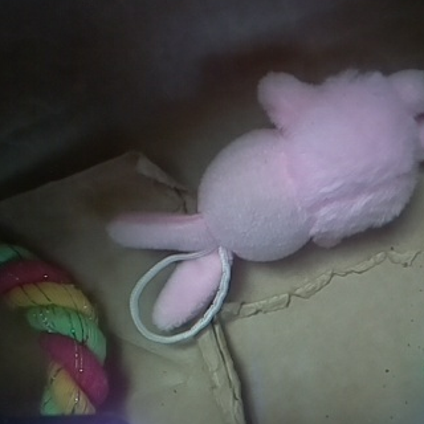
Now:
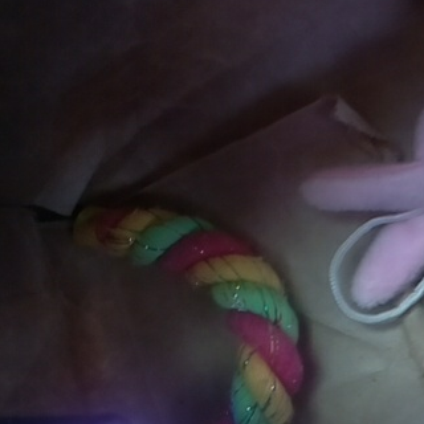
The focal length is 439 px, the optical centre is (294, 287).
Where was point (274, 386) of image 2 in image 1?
[78, 398]
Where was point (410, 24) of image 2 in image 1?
[213, 93]
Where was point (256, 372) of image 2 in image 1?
[62, 387]
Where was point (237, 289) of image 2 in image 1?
[47, 313]
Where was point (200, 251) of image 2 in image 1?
[16, 278]
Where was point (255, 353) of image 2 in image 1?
[61, 369]
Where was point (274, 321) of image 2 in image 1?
[82, 341]
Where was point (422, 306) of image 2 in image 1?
[212, 329]
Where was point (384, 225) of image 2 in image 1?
[180, 262]
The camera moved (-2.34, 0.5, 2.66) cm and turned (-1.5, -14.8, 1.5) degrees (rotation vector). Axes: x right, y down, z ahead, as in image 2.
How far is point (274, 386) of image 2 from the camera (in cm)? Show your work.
Match in image 1: (78, 398)
Lens distortion: too large to triangulate
Estimated depth ≈ 11.4 cm
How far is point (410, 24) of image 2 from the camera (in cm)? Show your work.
Match in image 1: (213, 93)
Lens distortion: too large to triangulate
Estimated depth ≈ 11.8 cm
